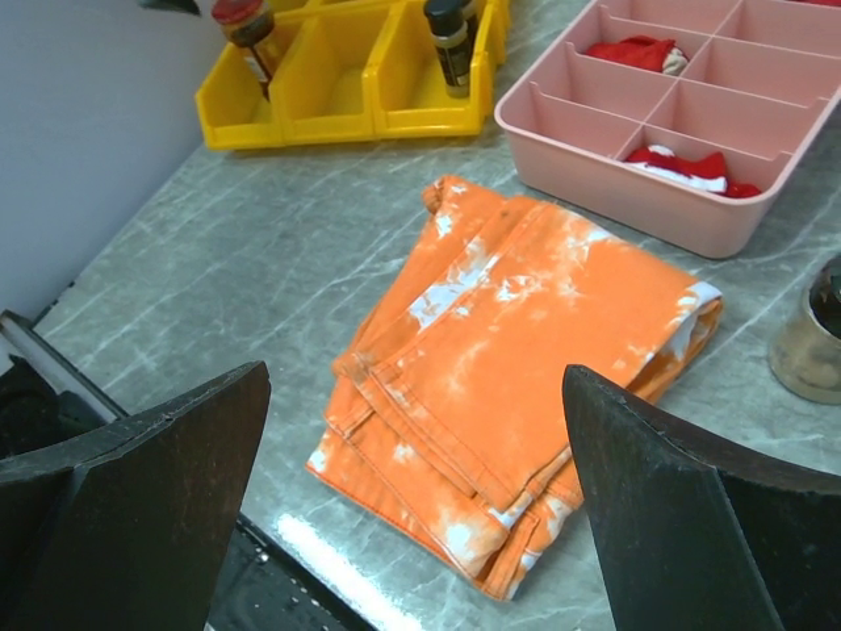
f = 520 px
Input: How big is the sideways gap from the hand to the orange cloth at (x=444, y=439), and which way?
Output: Right by 15 mm
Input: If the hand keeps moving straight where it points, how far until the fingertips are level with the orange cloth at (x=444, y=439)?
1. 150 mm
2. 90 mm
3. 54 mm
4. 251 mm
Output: 2
